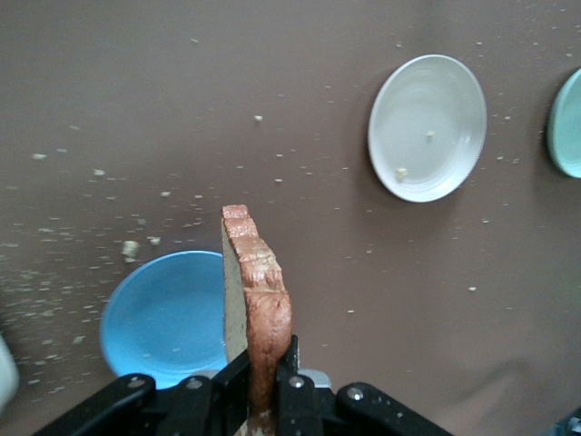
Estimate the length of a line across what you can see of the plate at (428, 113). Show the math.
Physical size ~ 19.7 cm
Edges: (427, 55), (427, 201)
Size in pixels = 201 - 55 = 146 px
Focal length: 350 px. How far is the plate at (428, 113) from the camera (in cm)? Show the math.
Depth = focal length * physical size / size in pixels = 350 * 19.7 / 146 = 47.2 cm
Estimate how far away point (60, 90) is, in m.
0.344
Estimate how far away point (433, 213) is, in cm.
55.3
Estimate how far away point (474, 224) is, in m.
0.592
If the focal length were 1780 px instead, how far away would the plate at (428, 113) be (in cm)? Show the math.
Depth = focal length * physical size / size in pixels = 1780 * 19.7 / 146 = 240.2 cm
